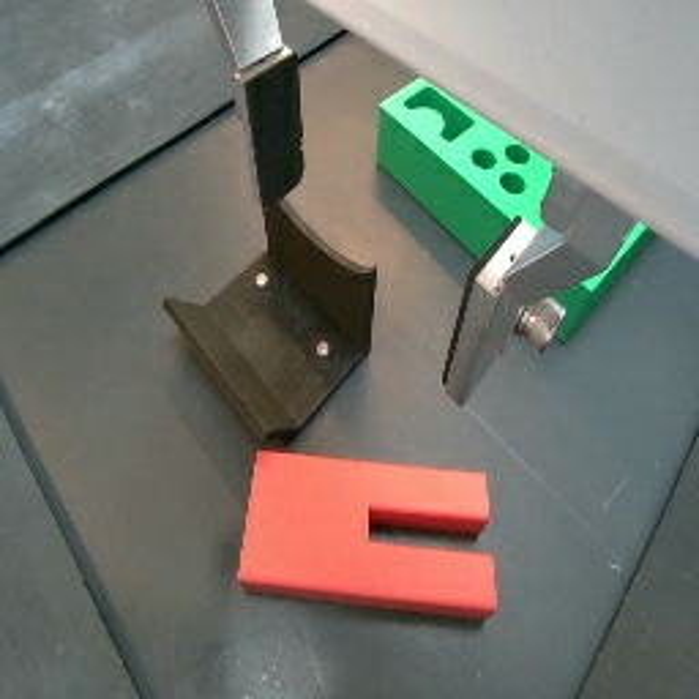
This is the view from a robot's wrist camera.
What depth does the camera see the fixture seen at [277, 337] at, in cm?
34.2 centimetres
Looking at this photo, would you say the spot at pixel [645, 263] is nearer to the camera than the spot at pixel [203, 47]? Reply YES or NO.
YES
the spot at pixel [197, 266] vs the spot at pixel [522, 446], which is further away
the spot at pixel [197, 266]
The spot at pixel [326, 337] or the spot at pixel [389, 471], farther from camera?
the spot at pixel [326, 337]
